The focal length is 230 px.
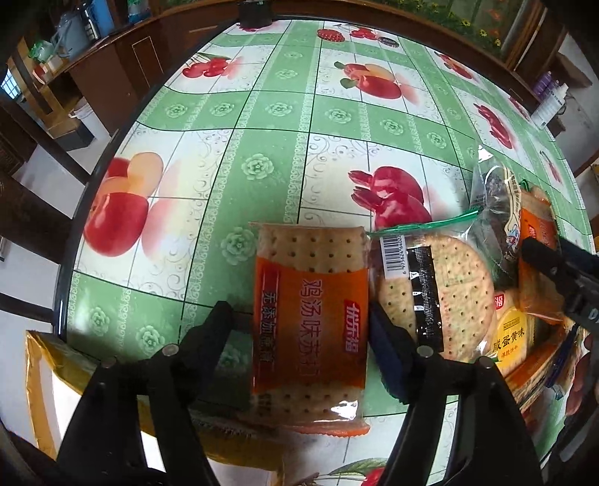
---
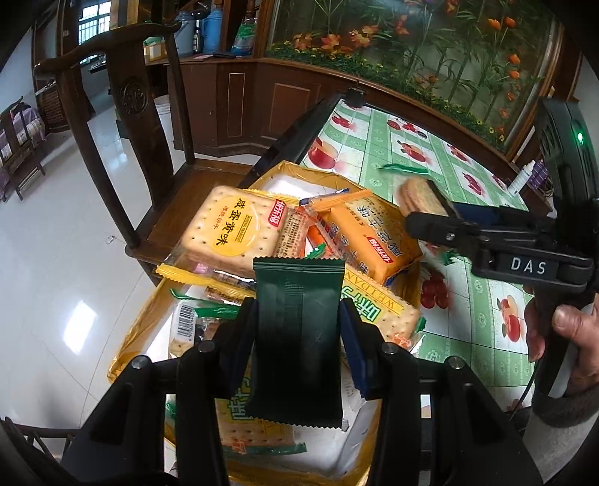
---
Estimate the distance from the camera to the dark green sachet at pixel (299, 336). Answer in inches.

4.3

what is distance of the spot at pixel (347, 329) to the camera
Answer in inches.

3.8

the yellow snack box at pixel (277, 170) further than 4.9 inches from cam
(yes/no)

yes

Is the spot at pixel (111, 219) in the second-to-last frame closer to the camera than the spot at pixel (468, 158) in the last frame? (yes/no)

yes

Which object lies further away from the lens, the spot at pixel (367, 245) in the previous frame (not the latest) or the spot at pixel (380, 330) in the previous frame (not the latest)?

spot at pixel (367, 245) in the previous frame (not the latest)

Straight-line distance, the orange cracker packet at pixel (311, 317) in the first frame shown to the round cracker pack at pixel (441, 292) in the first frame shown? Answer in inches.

2.8

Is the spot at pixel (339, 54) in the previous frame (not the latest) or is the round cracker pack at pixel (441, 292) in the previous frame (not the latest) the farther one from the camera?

spot at pixel (339, 54) in the previous frame (not the latest)

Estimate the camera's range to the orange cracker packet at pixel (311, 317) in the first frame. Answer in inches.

4.0

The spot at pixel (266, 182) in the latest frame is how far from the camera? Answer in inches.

10.1

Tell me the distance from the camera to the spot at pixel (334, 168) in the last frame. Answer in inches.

14.0

